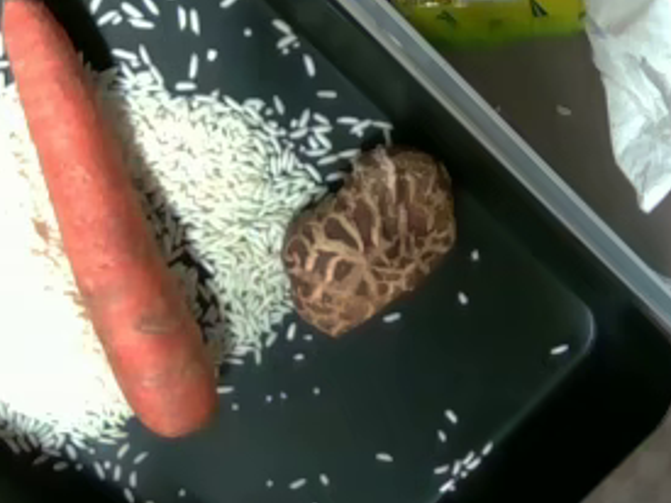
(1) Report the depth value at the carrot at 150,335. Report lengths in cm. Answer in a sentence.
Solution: Relative to the camera, the carrot at 150,335 sits at a depth of 23.0 centimetres.
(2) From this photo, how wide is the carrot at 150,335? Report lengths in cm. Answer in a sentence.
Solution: For the carrot at 150,335, the width is 2.4 centimetres.
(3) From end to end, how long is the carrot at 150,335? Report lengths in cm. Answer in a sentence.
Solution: At full length, the carrot at 150,335 measures close to 13.2 centimetres.
